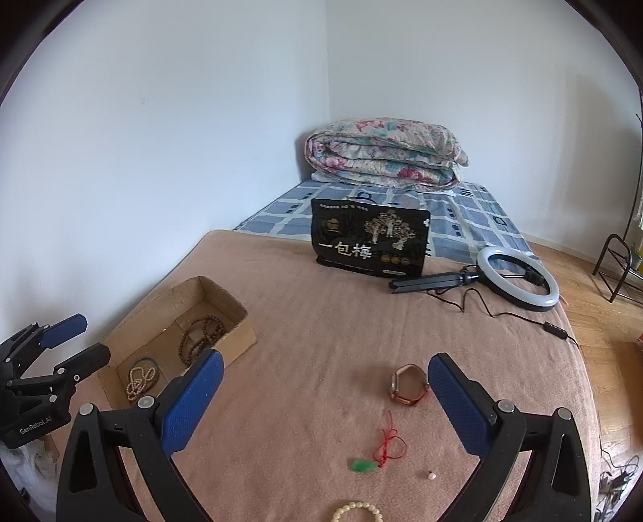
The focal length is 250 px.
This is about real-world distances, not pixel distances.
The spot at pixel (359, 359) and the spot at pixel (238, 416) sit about 192 mm from each other.
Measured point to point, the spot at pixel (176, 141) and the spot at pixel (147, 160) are 100 mm apart.
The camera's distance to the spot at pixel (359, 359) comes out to 351 mm.
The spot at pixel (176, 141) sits 468 mm from the camera.
